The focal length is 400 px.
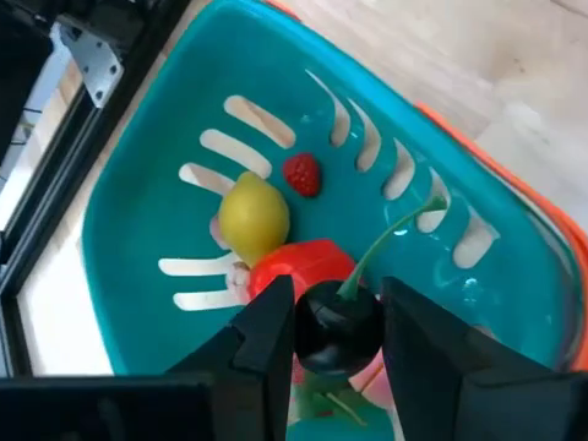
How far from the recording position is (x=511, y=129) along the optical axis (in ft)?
0.641

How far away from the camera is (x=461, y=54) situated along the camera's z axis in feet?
0.707

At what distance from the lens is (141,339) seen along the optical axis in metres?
0.190

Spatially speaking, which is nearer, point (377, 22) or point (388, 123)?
point (388, 123)

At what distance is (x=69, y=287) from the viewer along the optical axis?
1.378 feet

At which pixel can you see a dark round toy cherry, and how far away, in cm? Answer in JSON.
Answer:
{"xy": [333, 333], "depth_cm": 9.5}

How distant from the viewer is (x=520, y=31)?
199 millimetres

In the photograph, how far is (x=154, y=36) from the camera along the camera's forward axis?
369 millimetres

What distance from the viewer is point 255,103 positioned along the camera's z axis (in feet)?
0.812

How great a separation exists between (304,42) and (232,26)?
69 mm

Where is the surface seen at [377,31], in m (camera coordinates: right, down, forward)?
(0.053, -0.120, 0.250)

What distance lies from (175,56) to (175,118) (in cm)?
3.6

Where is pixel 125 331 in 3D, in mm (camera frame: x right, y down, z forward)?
(-80, 53, 188)

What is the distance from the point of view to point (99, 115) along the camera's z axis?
0.397m

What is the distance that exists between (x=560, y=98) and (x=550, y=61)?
0.020 m

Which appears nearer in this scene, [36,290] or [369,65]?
[369,65]

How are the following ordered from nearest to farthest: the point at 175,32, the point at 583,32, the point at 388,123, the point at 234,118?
the point at 388,123, the point at 583,32, the point at 234,118, the point at 175,32

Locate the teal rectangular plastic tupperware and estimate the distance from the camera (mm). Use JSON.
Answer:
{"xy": [148, 221], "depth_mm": 243}

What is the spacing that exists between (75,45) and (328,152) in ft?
1.058
